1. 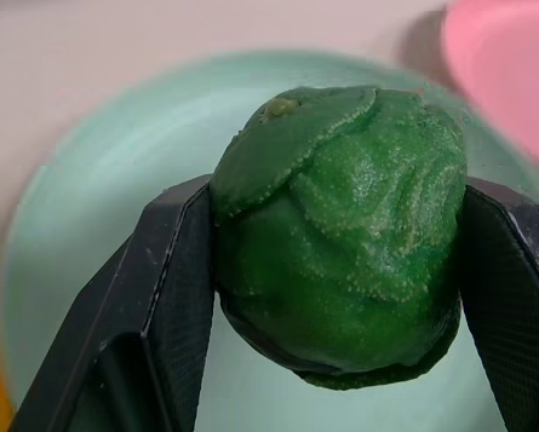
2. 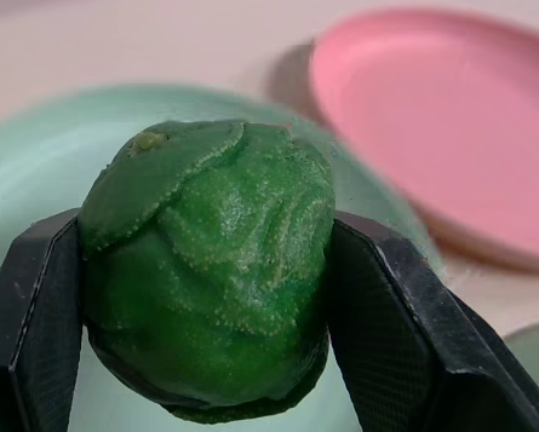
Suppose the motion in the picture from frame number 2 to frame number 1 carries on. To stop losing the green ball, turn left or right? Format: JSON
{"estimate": "right"}
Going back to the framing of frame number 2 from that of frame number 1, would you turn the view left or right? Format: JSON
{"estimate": "right"}
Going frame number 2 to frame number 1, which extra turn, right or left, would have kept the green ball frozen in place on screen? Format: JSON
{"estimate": "right"}
